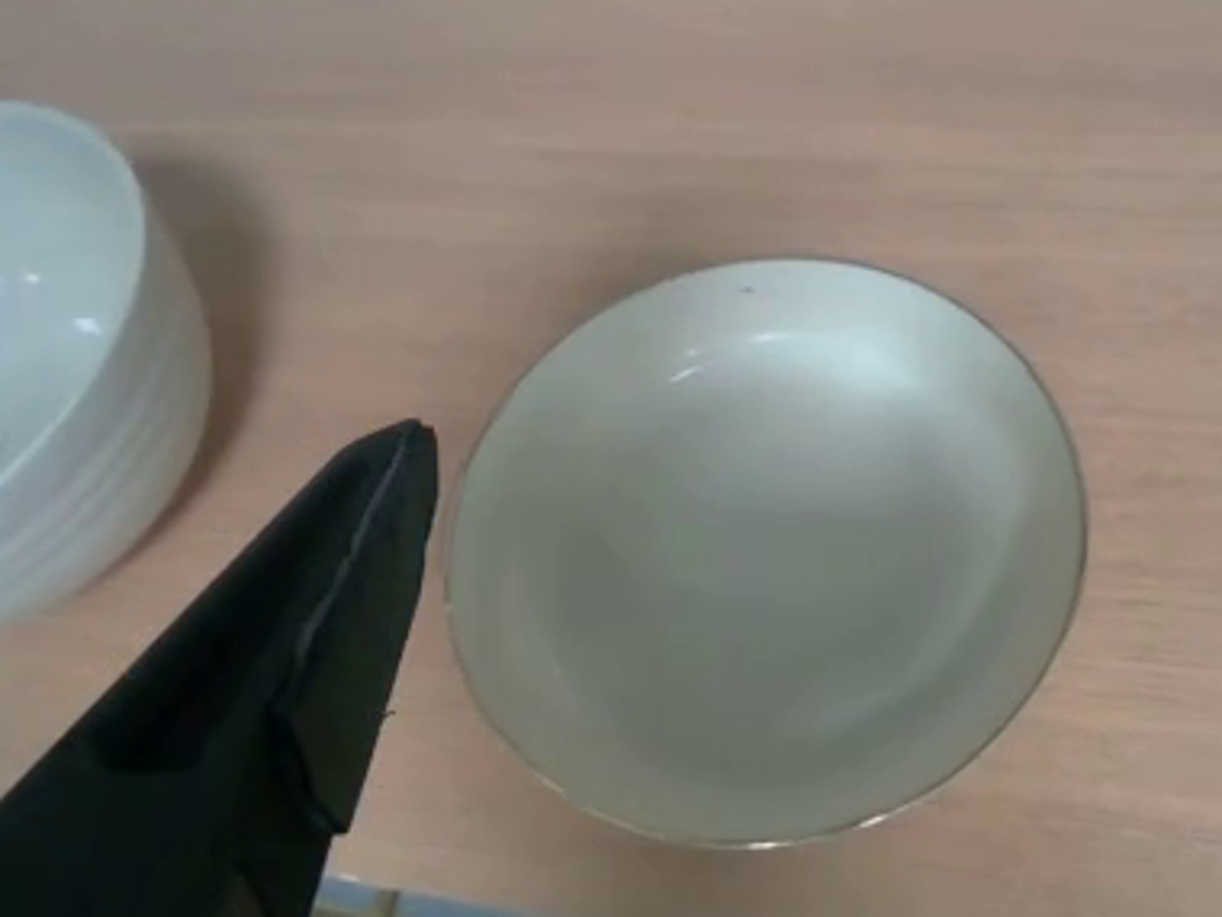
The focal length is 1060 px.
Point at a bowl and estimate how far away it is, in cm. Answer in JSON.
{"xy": [766, 545], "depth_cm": 24.2}
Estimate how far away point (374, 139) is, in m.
0.343
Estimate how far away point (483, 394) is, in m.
0.279
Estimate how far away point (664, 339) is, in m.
0.265
